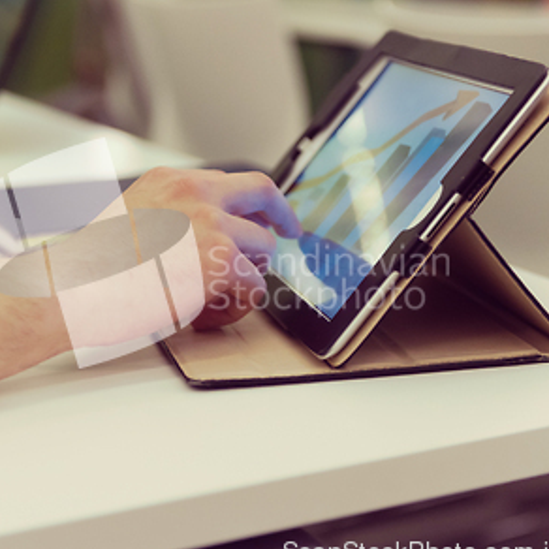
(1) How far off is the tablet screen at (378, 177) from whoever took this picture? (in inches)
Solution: 31 inches.
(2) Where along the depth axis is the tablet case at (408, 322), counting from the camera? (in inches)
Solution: 31 inches.
